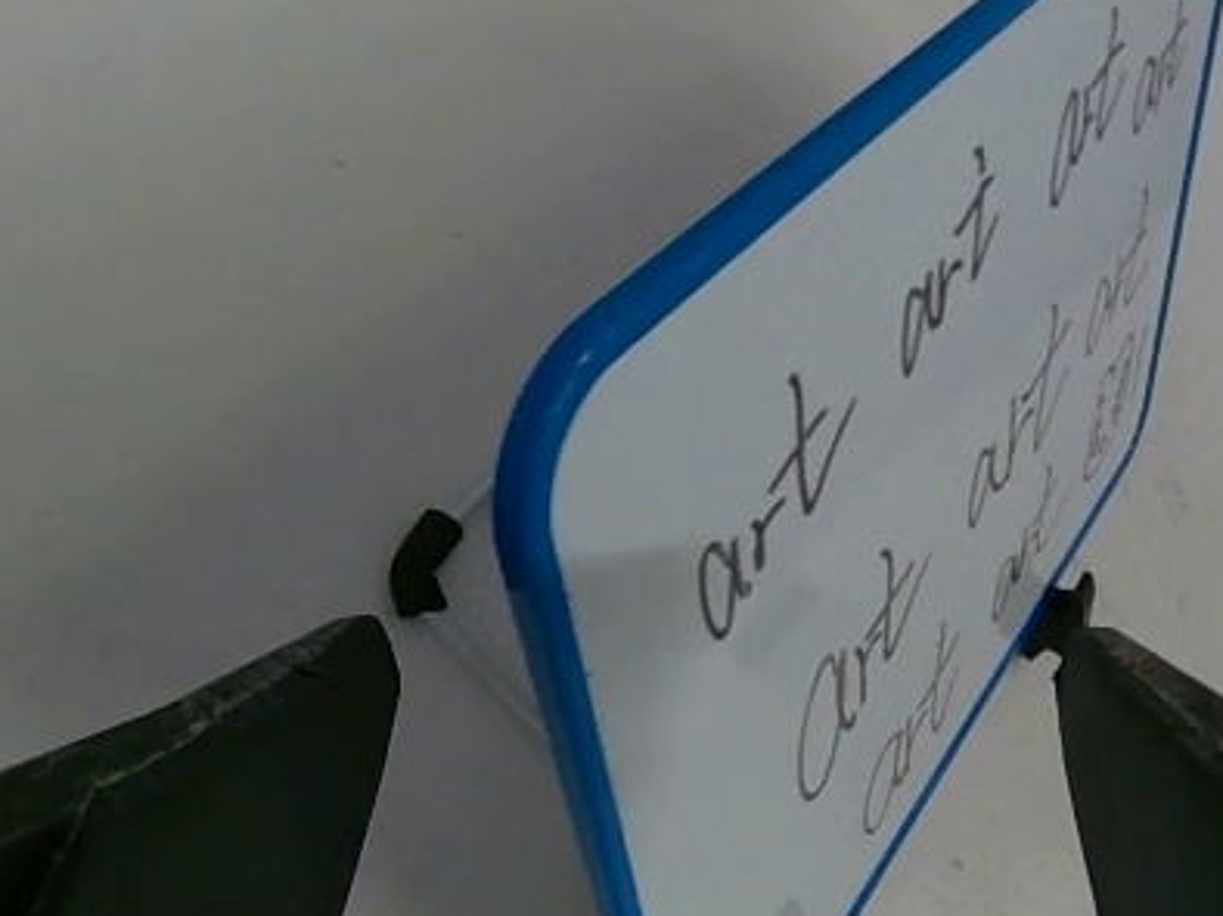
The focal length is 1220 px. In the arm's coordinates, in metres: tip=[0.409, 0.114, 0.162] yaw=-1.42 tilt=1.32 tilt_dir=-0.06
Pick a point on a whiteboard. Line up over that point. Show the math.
Whiteboard: at (802, 473)
Going straight down, the gripper lands at: (617, 683)
Error right in the picture ~ 0.034 m
Error up in the picture ~ 0.040 m
Picture right, in the arm's axes = (cos(yaw), sin(yaw)) = (cos(-1.42), sin(-1.42)) = (0.150, -0.989)
Picture up, in the arm's axes = (-sin(yaw), cos(yaw)) = (0.989, 0.150)
Move = error right * picture right + error up * picture up = 0.034 * (0.150, -0.989) + 0.040 * (0.989, 0.150) = (0.045, -0.028) m
New position = tip + move = (0.409, 0.114) + (0.045, -0.028) = (0.454, 0.086) m
Distance to move = sqrt(0.045**2 + (-0.028)**2) = 0.053 m
Lined up to begin with (within 0.02 m)? 0.053 >= 0.02, so no
